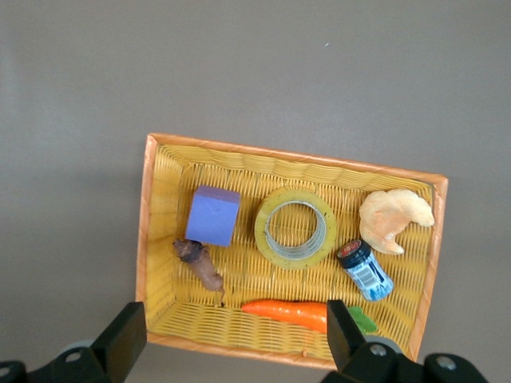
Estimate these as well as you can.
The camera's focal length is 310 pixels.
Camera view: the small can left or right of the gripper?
right
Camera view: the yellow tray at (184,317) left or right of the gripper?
left
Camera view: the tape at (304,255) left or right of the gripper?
right
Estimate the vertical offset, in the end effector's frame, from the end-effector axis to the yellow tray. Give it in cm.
15.7 down
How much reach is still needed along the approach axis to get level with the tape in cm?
25.9
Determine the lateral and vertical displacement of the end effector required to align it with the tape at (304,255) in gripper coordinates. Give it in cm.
7.9 right, then 5.8 down
